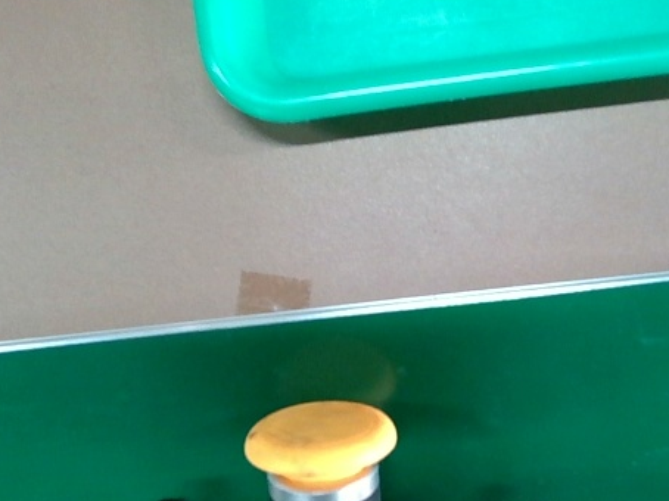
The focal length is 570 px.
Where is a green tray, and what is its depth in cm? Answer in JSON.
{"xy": [515, 15], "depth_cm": 22.3}
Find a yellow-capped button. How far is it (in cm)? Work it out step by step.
Position in the image: (321, 448)
Edge pixels: (243, 446), (395, 446)
Apparent size = 395 - 243 = 152 px
Real size ≈ 3.8 cm
Distance = focal length × real size / apparent size = 570 × 3.8 / 152 = 14.2 cm
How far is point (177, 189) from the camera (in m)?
0.23
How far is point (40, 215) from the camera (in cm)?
23.3
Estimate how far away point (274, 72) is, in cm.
22.1
